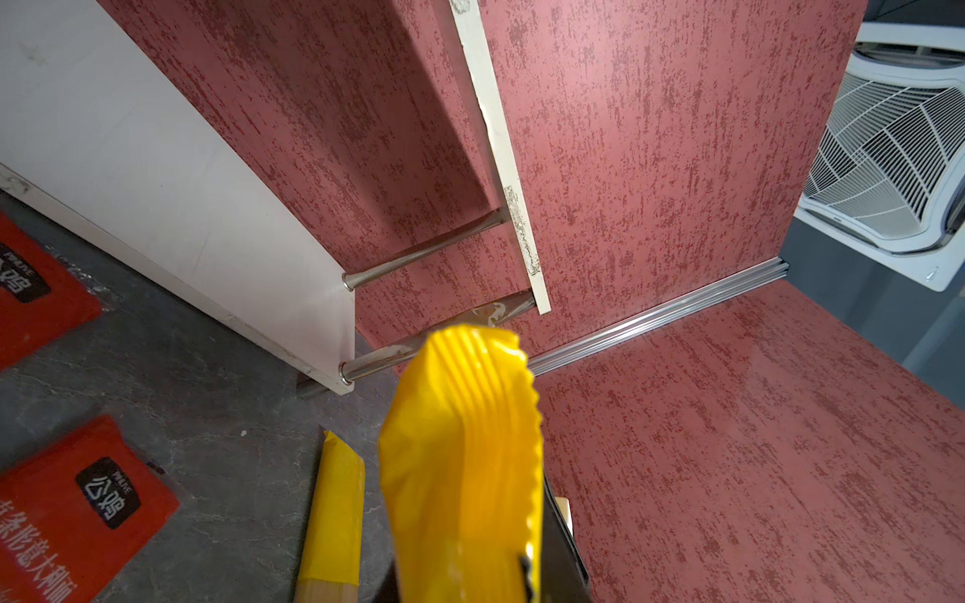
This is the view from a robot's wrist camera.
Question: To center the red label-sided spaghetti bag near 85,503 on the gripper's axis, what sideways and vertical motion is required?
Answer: left: 23.5 centimetres, down: 10.7 centimetres

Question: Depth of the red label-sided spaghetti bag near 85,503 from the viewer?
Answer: 20.4 centimetres

